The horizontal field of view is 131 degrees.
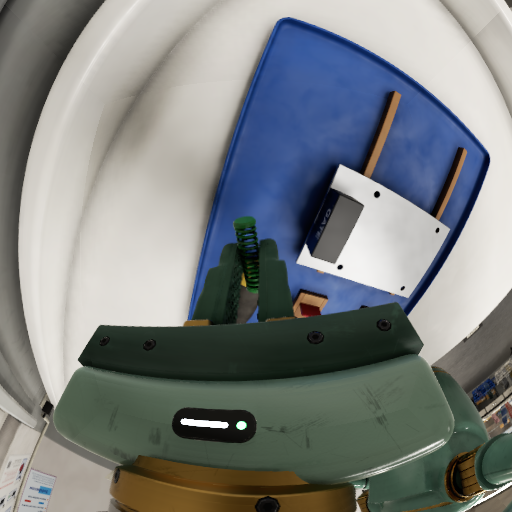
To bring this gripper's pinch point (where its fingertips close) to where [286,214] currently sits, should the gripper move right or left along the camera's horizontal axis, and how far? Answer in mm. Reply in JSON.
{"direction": "right", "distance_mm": 31}

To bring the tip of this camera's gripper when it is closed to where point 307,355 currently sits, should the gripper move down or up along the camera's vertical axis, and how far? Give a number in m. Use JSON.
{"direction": "down", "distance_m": 0.027}

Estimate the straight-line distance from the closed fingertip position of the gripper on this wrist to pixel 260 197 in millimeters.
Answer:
68

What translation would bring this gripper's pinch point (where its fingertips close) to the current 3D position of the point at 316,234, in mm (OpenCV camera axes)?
(53, -16, 27)

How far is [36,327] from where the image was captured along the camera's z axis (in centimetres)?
20.9

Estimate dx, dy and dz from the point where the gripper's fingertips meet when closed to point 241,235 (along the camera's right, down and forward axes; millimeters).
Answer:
(-6, -12, -9)

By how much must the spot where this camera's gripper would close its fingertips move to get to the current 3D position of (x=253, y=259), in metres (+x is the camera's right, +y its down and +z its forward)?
(0.002, 0.004, -0.012)

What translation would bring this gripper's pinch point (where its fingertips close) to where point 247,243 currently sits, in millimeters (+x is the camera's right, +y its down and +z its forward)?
(-2, -6, -18)

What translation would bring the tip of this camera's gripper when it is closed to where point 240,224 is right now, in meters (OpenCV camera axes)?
(-0.006, -0.017, -0.023)

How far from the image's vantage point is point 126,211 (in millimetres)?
209

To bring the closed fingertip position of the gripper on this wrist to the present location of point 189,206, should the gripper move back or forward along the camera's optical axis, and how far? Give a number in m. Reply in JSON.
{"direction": "forward", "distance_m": 0.054}

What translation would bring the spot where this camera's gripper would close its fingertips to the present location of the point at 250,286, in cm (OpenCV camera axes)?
(-0.1, 2.3, 0.2)

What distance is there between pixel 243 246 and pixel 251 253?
1.1cm

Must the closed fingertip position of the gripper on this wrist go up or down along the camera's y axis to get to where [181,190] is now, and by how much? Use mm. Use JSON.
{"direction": "up", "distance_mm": 61}

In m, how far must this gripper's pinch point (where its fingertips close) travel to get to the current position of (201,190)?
0.089

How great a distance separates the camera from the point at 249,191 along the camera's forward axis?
0.638 feet

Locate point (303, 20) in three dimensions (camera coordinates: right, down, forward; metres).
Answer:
(0.042, -0.209, 0.116)

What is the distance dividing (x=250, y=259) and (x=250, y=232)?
0.059 feet

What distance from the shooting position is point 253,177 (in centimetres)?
18.8

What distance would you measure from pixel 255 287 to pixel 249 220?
0.161 ft
